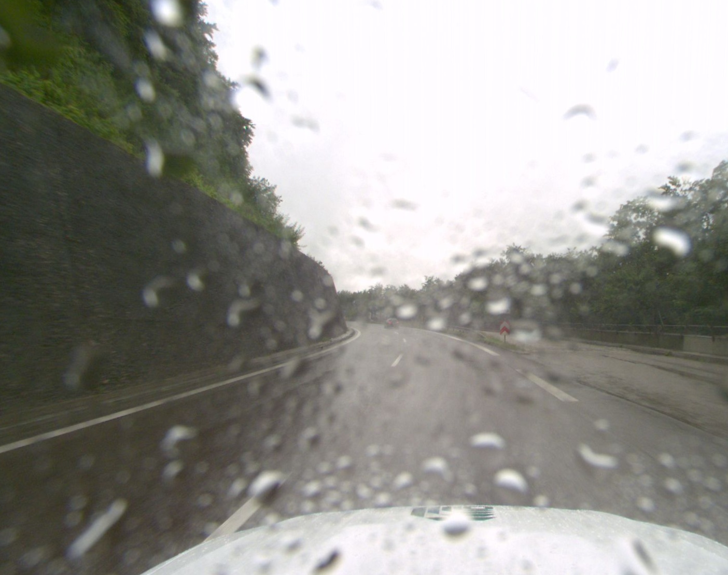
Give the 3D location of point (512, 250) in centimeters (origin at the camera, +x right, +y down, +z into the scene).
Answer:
(799, -192, 2579)

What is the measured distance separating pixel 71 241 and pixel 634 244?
199 feet

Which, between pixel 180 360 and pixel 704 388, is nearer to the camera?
pixel 704 388

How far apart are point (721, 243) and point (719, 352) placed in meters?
12.7

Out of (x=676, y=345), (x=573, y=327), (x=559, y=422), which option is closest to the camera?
(x=559, y=422)

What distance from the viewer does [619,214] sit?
172ft

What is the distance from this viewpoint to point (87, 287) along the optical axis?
11.8 m

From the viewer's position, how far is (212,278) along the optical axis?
18482 mm

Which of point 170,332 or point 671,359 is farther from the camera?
point 671,359

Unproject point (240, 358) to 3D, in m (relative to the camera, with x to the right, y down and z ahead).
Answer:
(-4.10, 2.50, 18.40)

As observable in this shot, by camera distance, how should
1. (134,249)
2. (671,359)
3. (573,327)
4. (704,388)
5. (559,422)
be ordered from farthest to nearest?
(573,327), (671,359), (134,249), (704,388), (559,422)

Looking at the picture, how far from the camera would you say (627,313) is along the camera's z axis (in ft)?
116

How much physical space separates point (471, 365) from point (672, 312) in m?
16.1

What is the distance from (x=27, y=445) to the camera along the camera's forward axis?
7111 mm

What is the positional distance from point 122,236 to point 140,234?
951 millimetres

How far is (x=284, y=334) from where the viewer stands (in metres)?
24.6

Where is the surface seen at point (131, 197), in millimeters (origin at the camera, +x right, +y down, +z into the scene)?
(-6052, -2322, 14936)

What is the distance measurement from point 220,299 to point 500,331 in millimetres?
14198

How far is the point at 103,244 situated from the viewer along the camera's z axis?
12978 millimetres

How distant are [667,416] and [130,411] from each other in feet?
29.5

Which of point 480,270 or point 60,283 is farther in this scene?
point 480,270

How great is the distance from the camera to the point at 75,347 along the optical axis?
10911 mm

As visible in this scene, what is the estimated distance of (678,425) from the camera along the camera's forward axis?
608 centimetres
